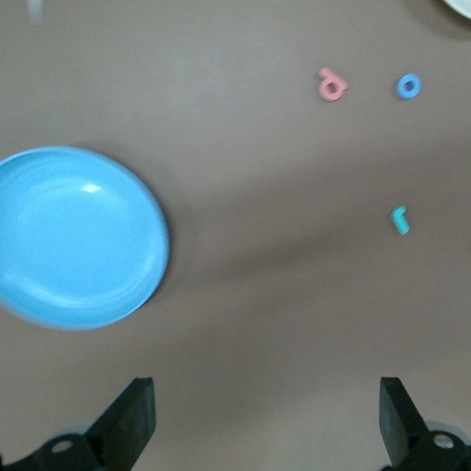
What's the range from the camera to the blue plate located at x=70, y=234? (Unit: cm)
41.5
Shift the hand to face the blue plate: how much over and up or down? (Unit: cm) Use signs: + is right and down.
-23.2, -4.7
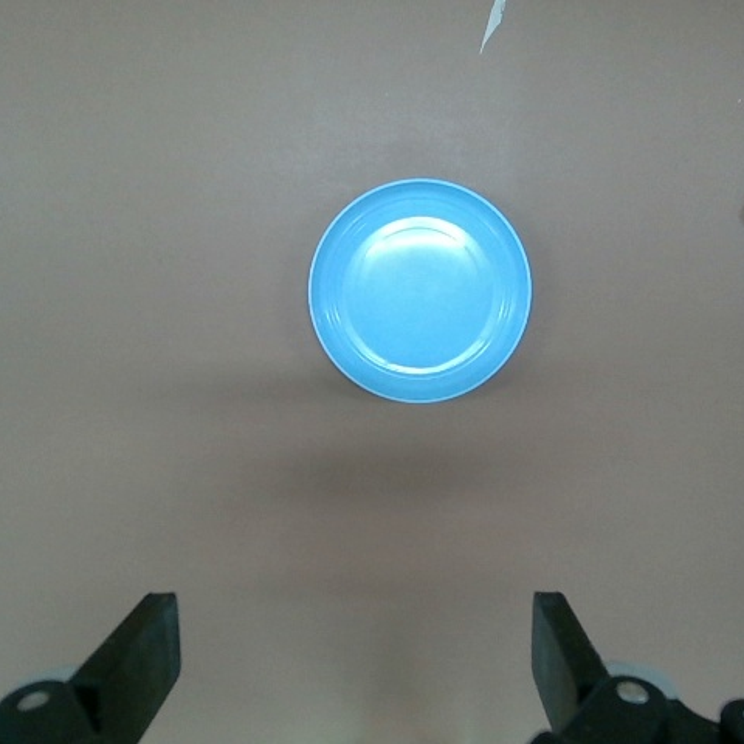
What's the range from the camera to the blue plate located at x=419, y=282? (Unit: cm)
54.6
Shift the hand to face the blue plate: how much over and up or down? (Unit: cm) Count right and down as positive.
+3.1, -11.5
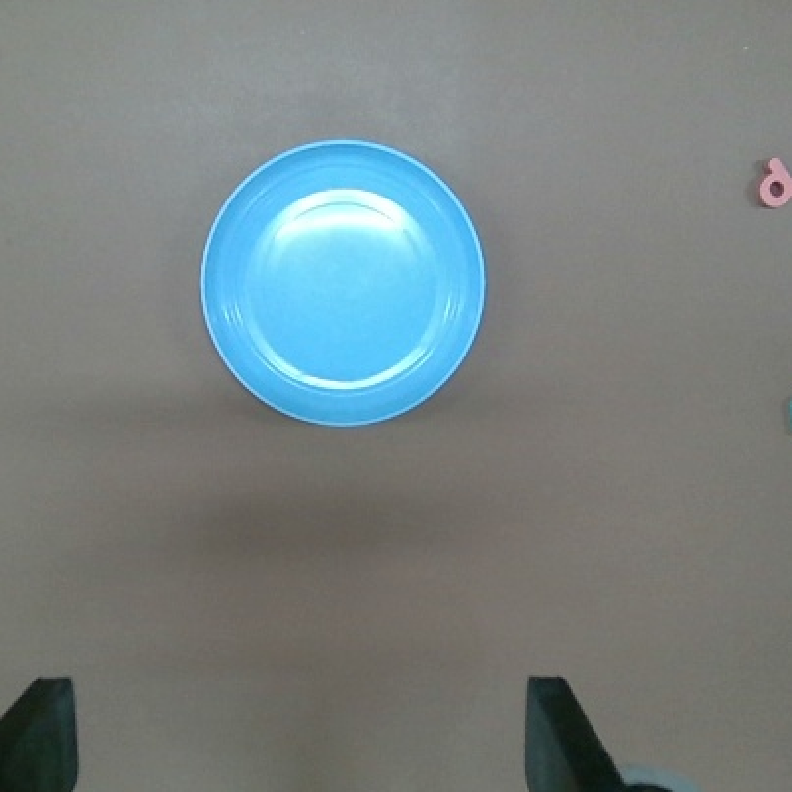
What's the range from the camera to the blue plate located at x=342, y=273? (Unit: cm)
54.7
Shift the hand to face the blue plate: how much over and up or down? (Unit: cm) Count right and down as positive.
+0.3, -12.2
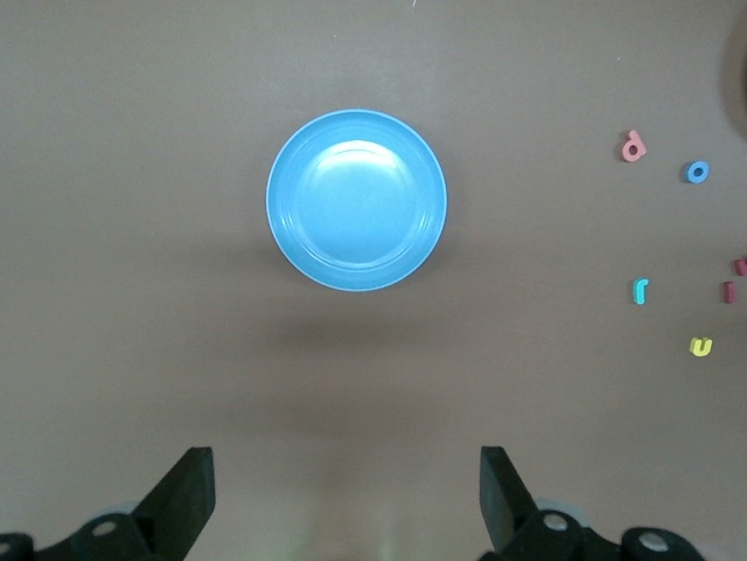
What's the range from the camera to the blue plate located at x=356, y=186? (Unit: cm)
50.6
